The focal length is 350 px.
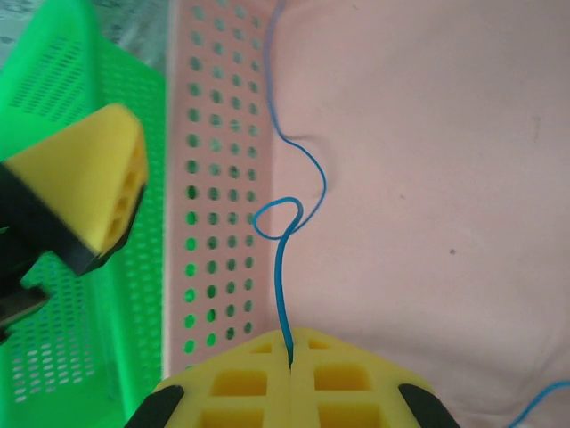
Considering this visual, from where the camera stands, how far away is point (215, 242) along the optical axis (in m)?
0.215

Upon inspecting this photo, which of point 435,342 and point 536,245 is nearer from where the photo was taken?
point 536,245

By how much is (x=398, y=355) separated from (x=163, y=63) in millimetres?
328

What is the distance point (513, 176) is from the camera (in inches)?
6.37

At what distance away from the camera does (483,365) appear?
169mm

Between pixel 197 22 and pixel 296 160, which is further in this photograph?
pixel 296 160

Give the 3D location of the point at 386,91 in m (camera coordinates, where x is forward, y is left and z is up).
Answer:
(0.200, -0.058, 0.071)

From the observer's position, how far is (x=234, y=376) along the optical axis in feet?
0.236

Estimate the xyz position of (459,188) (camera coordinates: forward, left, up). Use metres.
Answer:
(0.176, -0.088, 0.013)

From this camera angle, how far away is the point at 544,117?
0.155m

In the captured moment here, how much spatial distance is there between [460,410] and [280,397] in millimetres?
161

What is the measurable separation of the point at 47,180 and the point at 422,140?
182mm

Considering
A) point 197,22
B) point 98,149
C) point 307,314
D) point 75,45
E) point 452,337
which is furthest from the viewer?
point 75,45

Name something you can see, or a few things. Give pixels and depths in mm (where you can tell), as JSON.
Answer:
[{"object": "thin blue flexible cable", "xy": [279, 267]}, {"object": "pink perforated plastic basket", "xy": [427, 134], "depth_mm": 186}]

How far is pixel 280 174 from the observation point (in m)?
0.246

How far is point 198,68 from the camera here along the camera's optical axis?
204 mm

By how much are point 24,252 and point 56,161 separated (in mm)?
42

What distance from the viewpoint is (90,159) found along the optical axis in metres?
0.145
